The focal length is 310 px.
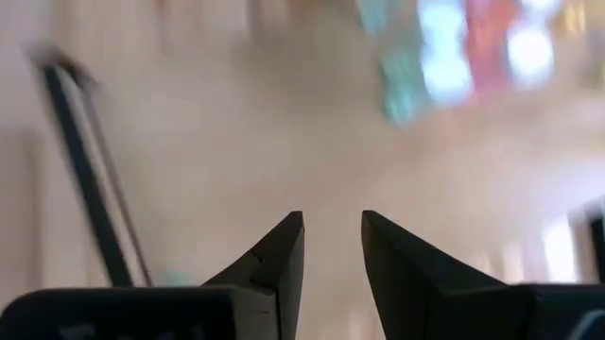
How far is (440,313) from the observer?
0.055 meters

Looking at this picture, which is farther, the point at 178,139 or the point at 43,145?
the point at 43,145

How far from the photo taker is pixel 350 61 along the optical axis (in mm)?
208

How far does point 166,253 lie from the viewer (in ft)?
0.603

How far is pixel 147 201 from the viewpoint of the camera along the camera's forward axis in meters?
0.185

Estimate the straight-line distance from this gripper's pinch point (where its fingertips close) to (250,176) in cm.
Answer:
9.8

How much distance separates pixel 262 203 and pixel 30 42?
0.325 m

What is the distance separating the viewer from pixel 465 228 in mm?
210

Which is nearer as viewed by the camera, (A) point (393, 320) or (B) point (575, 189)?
(A) point (393, 320)

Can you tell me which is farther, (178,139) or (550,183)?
(550,183)

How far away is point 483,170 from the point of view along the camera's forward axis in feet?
0.705

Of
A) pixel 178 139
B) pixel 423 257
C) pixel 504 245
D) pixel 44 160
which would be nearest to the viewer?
pixel 423 257

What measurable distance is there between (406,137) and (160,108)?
16.2cm

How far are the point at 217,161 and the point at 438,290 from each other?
16.0 cm

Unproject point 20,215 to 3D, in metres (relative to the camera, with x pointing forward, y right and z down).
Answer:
(0.301, -0.287, 0.046)

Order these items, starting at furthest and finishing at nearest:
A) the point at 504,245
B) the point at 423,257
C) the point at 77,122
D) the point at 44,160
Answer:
the point at 44,160
the point at 504,245
the point at 77,122
the point at 423,257

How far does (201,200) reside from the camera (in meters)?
0.189

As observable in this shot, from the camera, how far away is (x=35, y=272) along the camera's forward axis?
0.299m

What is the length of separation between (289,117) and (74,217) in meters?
0.263

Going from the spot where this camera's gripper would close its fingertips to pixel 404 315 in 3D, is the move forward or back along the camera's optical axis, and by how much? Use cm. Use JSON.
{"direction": "back", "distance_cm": 3.8}

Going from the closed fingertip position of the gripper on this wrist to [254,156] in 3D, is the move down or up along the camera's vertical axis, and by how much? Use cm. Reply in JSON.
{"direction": "up", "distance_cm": 2.7}

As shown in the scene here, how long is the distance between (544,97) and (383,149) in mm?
132

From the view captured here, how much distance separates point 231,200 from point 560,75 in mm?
256

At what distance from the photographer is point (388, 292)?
8.0 cm

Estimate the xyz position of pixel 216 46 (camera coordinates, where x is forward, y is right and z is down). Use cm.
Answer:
(19.7, -5.9, -7.9)

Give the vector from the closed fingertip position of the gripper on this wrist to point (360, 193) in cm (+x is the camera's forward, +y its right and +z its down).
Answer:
(9.3, 2.4, -0.3)

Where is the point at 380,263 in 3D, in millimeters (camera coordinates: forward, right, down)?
(86, 20, 26)
